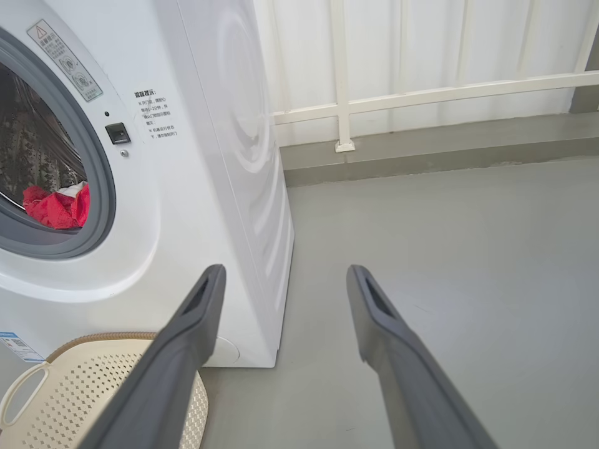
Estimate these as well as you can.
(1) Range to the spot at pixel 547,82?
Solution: 1093 millimeters
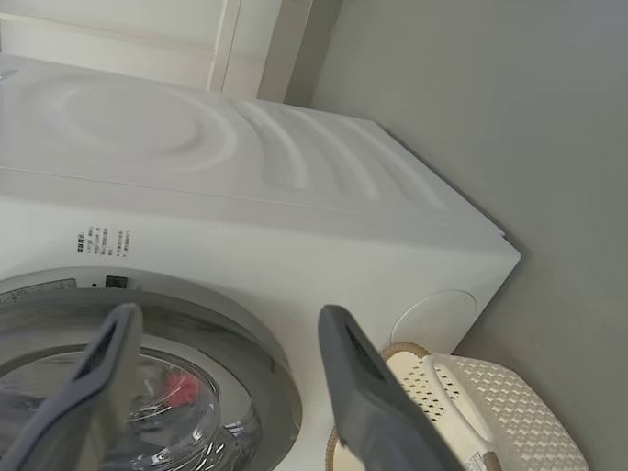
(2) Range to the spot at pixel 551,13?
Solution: 618 millimeters
